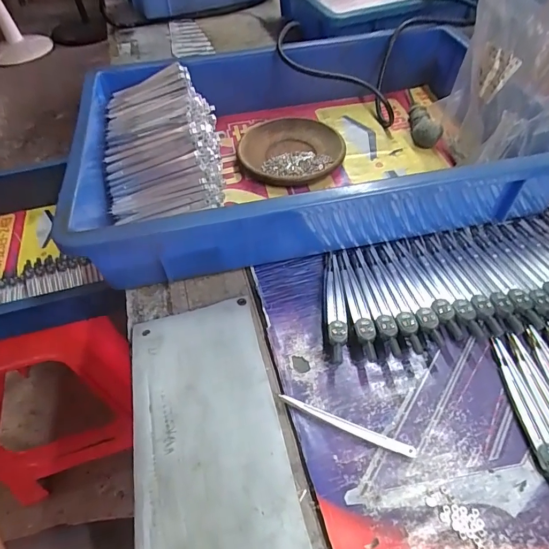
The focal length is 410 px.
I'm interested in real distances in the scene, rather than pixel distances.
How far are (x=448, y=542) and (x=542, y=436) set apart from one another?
0.09 metres

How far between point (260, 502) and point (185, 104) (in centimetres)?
34.8

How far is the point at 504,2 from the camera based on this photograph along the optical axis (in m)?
0.37

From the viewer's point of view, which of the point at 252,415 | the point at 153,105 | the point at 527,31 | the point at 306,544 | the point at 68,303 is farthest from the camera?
the point at 68,303

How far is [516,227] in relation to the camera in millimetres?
370

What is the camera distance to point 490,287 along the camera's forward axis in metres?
0.32

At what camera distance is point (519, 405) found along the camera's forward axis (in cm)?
27.0

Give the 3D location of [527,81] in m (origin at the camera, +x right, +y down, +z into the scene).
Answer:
(0.224, -0.171, 0.363)

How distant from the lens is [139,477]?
0.25 metres

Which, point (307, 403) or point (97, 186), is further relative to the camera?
point (97, 186)

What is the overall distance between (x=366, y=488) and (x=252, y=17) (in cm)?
80.2

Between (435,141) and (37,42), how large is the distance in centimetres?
213.5

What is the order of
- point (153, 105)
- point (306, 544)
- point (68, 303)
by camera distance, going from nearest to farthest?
point (306, 544) < point (153, 105) < point (68, 303)

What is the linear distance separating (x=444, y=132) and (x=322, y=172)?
0.14 metres

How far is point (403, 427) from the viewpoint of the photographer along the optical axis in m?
0.27

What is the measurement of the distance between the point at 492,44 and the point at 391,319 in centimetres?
27.3

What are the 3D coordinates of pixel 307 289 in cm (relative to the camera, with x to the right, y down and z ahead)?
(2.8, 1.3, 34.4)

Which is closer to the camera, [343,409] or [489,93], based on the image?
[343,409]

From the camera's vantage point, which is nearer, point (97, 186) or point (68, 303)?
point (97, 186)

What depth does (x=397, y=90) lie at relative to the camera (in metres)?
0.54

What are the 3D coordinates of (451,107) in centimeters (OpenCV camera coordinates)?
(19.6, -18.4, 45.3)

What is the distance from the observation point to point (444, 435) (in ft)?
0.87

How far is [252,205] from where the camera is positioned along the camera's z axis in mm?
299
